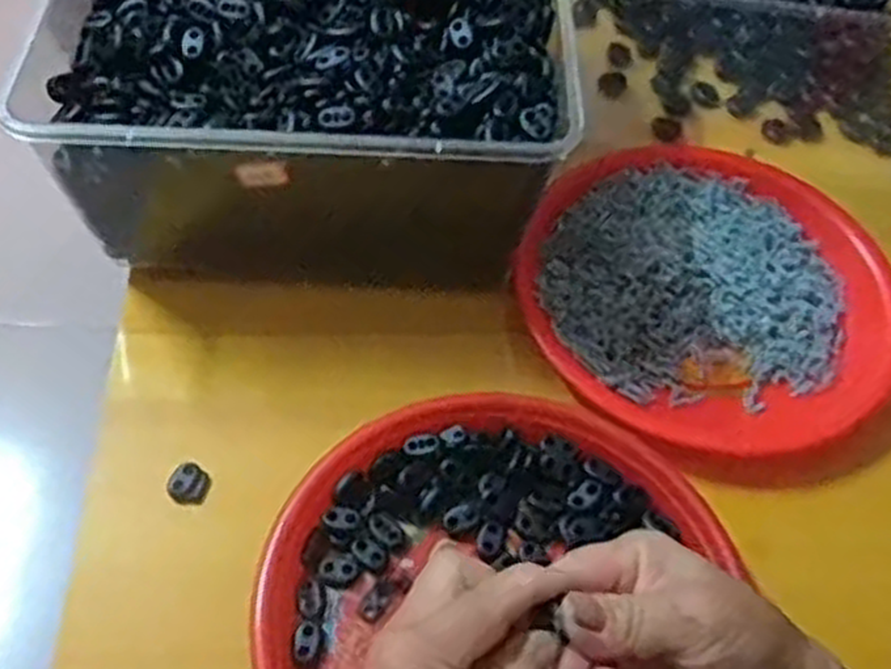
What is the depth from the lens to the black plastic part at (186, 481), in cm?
51.2
